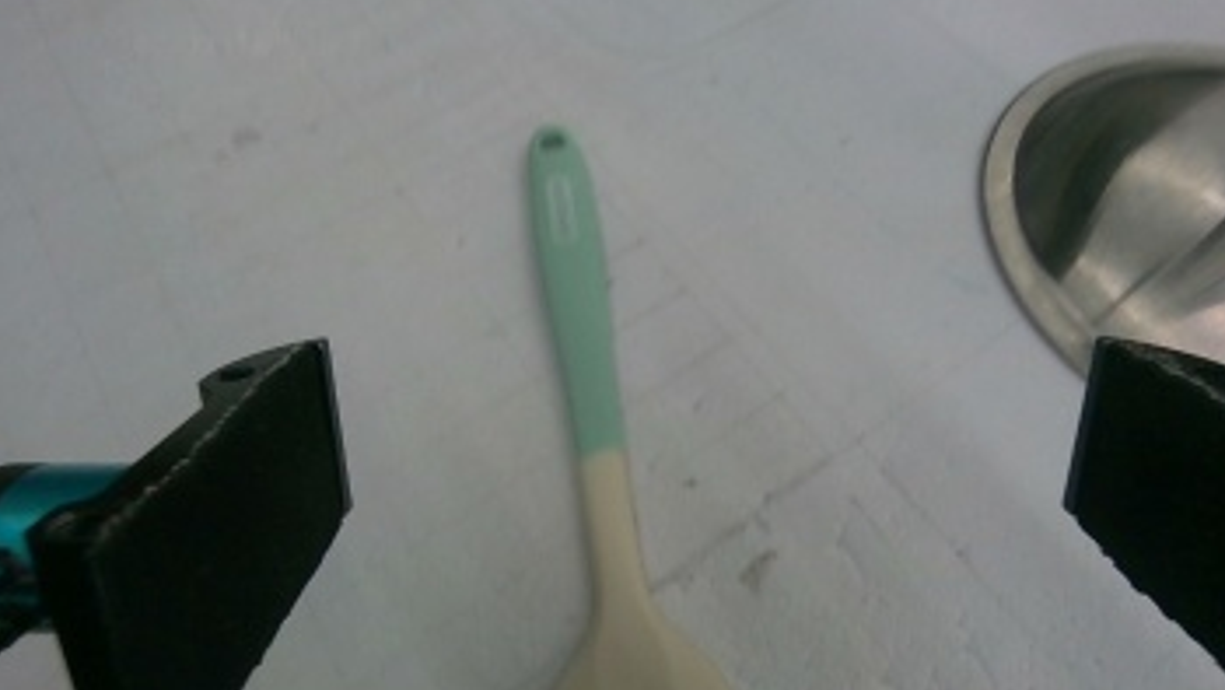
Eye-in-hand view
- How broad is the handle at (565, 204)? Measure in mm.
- 16mm
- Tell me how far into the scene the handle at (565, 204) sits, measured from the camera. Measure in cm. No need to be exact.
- 22cm
